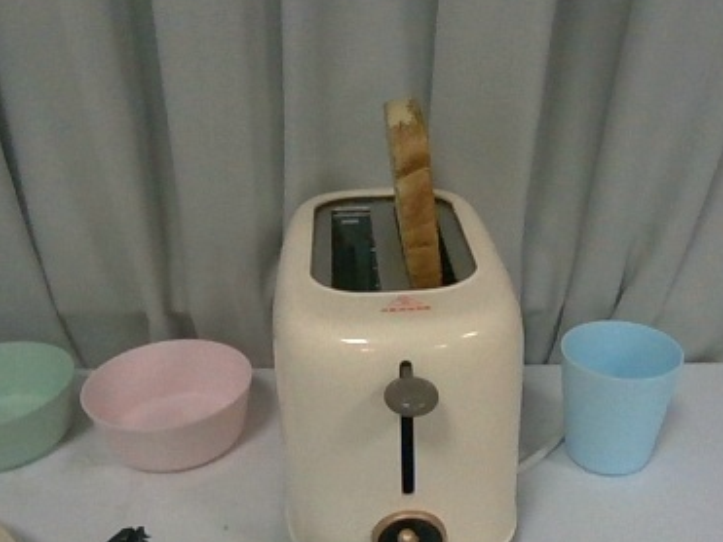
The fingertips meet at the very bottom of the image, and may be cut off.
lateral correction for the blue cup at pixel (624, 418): right
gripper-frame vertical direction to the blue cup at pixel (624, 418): down
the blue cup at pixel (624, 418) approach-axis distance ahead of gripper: 321 mm
